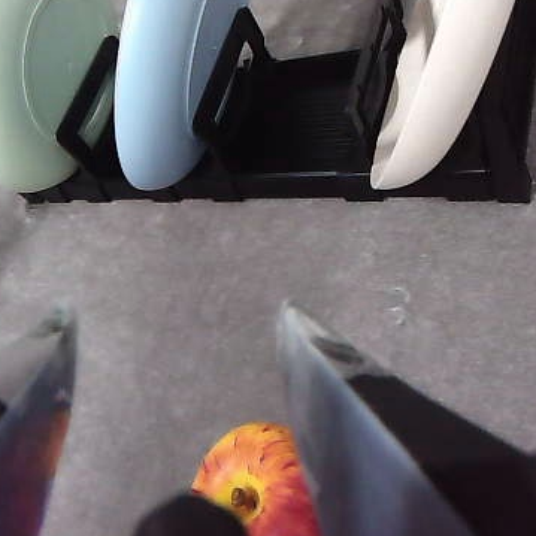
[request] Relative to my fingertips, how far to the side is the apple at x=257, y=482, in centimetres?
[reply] right 3.3cm
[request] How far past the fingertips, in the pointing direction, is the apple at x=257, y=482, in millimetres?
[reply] 104mm
